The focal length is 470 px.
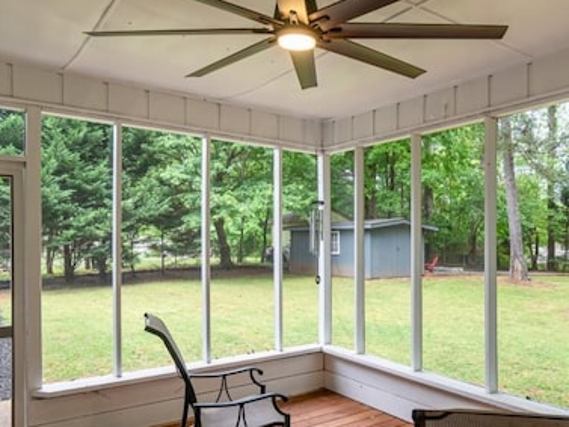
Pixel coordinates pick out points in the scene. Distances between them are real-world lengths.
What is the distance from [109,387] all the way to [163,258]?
1.18 meters

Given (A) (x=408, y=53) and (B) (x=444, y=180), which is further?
(B) (x=444, y=180)

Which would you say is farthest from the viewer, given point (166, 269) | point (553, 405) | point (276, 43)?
point (166, 269)

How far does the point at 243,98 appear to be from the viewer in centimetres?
423

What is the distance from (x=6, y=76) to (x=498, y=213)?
359 cm

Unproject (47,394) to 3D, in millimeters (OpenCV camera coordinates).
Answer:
(-1667, 1305, 3562)

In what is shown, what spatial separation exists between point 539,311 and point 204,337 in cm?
279

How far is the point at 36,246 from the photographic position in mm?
3675

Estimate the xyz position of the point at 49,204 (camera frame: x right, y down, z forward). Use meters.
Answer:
(-1.75, -0.06, 3.86)

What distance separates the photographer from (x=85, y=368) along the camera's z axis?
395cm

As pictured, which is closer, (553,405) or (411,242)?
(553,405)

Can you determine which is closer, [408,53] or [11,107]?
[408,53]

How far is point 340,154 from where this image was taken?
487cm

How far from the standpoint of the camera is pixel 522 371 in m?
3.14

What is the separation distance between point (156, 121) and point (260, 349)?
232cm

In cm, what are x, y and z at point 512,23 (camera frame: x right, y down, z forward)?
(127, -106, 251)

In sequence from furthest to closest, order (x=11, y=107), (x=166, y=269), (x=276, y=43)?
(x=166, y=269)
(x=11, y=107)
(x=276, y=43)

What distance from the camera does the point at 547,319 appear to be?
305cm

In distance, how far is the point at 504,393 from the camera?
123 inches

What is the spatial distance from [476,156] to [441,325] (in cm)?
143

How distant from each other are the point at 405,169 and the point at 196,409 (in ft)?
8.82

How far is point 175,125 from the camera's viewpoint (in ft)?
13.8

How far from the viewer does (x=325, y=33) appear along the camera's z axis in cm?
194
